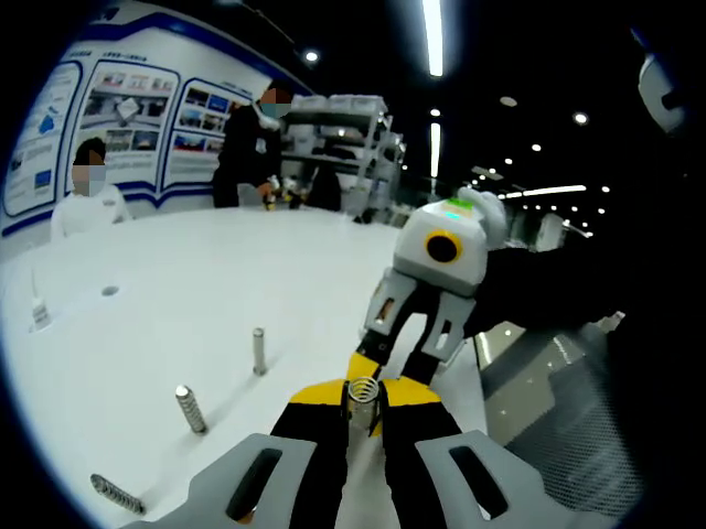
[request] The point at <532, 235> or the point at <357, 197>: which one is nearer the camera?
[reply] point at <357, 197>
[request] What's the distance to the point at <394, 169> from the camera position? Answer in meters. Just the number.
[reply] 3.30
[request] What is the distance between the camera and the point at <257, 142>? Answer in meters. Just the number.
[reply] 1.17
